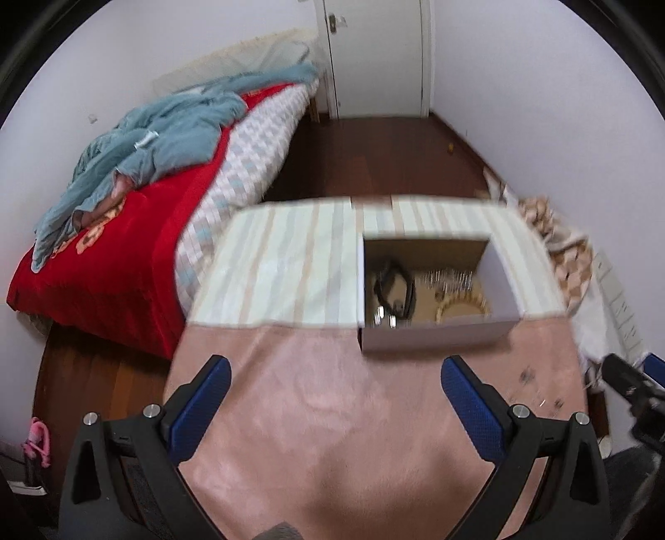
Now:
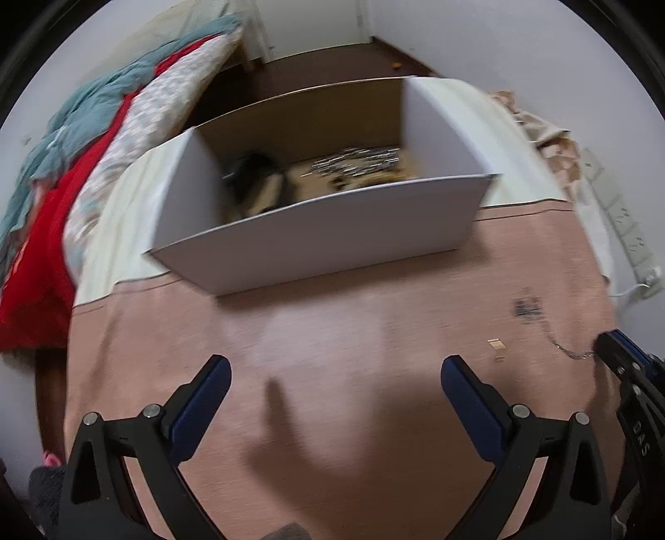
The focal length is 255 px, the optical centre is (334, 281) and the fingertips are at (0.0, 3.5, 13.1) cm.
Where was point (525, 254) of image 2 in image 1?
[531, 348]
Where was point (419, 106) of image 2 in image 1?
[494, 260]
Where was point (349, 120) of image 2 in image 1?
[453, 255]
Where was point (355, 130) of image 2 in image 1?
[453, 260]
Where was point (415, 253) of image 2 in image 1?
[476, 343]
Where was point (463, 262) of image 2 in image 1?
[497, 350]
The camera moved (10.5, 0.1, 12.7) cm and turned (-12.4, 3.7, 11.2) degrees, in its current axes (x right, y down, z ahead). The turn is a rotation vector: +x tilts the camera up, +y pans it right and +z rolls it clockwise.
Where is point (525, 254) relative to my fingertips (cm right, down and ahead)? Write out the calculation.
Same point in image 1: (531, 348)
Lens distortion: too large to triangulate
Depth by eye ≈ 14.7 cm
Right of the camera ≈ 13.9 cm
Down from the camera ≈ -2.0 cm
Offset = (right, down, depth) - fingertips = (13.9, -2.0, 14.7) - (0.0, 3.5, 13.1) = (13.9, -5.5, 1.6) cm
Between the fingers? no
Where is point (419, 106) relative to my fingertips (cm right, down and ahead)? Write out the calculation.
Same point in image 1: (494, 260)
Lens distortion: too large to triangulate
Depth by eye ≈ 14.0 cm
Right of the camera ≈ 5.9 cm
Down from the camera ≈ -12.2 cm
Offset = (right, down, depth) - fingertips = (5.9, -12.2, 14.0) - (0.0, 3.5, 13.1) = (5.9, -15.7, 0.9) cm
Between the fingers? no
